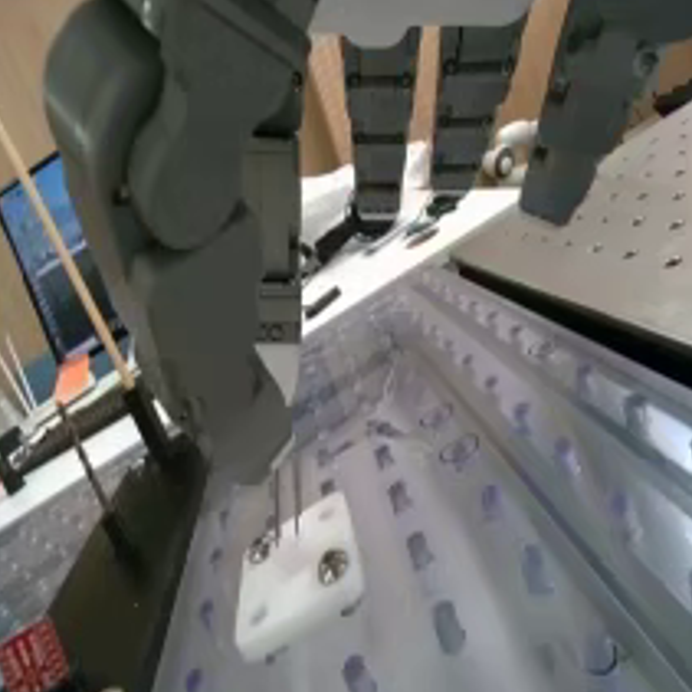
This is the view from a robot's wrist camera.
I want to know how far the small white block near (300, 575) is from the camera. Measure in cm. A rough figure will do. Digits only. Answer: 14
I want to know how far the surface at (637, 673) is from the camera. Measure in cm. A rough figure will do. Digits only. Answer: 8
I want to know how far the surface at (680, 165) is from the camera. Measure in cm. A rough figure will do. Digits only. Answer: 27
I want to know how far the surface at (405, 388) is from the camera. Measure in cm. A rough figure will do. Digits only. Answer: 22
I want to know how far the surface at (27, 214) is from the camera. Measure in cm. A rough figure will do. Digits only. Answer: 97
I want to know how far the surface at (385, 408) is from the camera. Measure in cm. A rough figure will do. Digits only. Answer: 21
